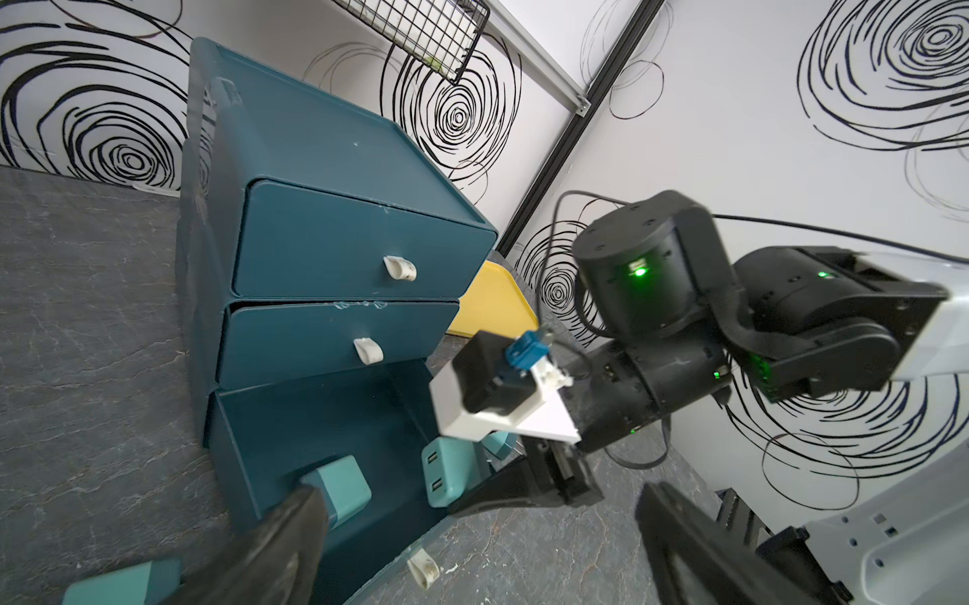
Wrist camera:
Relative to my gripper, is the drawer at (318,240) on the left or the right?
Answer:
The answer is left.
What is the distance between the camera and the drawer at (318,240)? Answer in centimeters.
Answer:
Close to 20.0 centimeters.
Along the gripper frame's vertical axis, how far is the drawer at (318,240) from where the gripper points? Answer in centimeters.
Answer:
Shift 3.0 centimeters up to line up.
